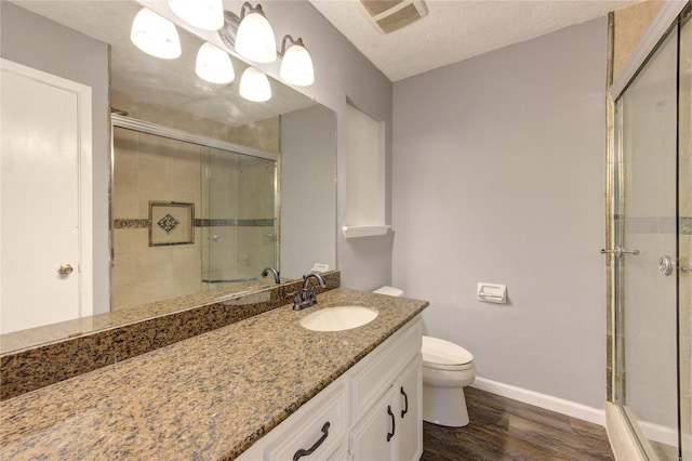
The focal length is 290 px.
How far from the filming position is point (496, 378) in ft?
6.72

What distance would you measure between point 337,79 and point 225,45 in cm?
81

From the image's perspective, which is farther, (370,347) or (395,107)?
(395,107)

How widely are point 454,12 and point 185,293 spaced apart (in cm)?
200

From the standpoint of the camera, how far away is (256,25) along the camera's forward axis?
1158mm

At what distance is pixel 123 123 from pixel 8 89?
0.77 feet

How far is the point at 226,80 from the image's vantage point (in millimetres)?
1192

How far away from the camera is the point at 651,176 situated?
1427 mm

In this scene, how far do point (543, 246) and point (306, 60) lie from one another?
1.81 metres

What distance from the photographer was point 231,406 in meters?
0.61

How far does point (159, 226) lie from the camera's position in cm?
94

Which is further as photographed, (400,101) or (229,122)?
(400,101)

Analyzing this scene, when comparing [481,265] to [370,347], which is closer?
[370,347]

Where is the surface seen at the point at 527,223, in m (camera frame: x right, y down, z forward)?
(1.21, -0.05, 1.93)

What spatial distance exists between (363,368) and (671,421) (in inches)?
54.2

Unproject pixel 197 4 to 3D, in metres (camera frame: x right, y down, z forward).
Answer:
(-0.52, -0.78, 1.00)

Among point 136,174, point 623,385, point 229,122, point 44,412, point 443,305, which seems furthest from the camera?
point 443,305

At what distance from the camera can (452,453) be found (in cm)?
152

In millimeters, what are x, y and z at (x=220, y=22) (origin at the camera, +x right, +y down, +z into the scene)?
(-467, -772, 1073)

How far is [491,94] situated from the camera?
205 centimetres

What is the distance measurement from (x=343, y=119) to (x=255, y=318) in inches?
51.4

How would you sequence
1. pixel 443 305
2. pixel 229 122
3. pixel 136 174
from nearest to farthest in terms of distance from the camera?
pixel 136 174
pixel 229 122
pixel 443 305

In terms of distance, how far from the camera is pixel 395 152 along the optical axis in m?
2.46
